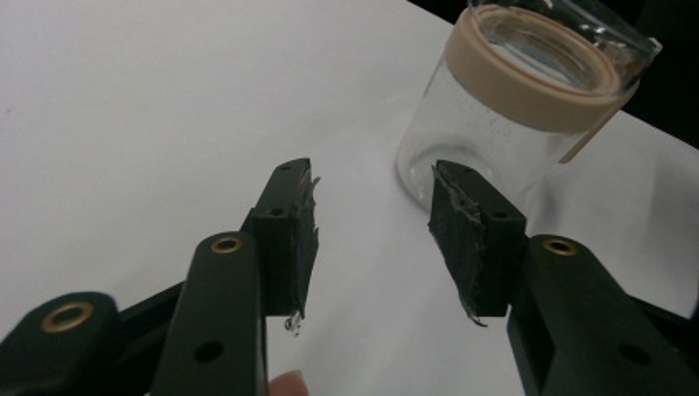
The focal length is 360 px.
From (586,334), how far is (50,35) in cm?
34.6

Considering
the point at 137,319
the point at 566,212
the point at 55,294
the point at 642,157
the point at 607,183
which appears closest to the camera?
the point at 137,319

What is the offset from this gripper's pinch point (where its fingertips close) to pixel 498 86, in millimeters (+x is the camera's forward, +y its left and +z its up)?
(31, -50, 47)

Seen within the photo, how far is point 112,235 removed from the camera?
17.2cm

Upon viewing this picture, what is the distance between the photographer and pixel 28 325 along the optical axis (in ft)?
0.185

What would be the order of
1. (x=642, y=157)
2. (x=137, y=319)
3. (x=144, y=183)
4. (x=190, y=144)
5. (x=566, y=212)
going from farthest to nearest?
(x=642, y=157) > (x=566, y=212) > (x=190, y=144) > (x=144, y=183) > (x=137, y=319)

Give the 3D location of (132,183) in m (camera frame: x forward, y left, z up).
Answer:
(0.191, 0.116, 0.008)

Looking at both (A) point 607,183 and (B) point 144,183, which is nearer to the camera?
(B) point 144,183

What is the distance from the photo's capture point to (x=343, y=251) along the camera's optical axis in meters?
0.189

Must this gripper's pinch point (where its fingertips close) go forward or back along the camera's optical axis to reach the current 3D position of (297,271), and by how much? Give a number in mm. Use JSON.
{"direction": "back", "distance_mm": 29}

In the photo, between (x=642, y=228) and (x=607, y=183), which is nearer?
(x=642, y=228)

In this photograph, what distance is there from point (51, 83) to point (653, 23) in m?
0.332

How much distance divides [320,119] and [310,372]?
0.161 metres

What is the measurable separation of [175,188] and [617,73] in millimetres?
224

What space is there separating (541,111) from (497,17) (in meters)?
0.066

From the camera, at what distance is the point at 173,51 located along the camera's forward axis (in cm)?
26.6

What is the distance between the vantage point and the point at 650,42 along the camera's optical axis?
0.526 feet

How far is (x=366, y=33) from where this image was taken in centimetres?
33.2

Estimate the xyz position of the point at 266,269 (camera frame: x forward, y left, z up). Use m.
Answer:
(0.080, 0.019, -0.016)

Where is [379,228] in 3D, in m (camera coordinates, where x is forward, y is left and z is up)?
(0.202, -0.017, -0.017)

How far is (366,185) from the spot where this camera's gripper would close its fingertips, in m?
0.109

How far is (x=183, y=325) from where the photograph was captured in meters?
0.056

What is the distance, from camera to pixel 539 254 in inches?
2.80

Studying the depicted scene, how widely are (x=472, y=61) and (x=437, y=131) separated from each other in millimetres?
40

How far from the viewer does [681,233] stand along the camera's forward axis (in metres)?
0.244

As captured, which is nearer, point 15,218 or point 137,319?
point 137,319

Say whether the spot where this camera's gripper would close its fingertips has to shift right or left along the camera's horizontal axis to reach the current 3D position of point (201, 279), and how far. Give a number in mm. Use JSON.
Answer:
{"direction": "left", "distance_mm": 37}
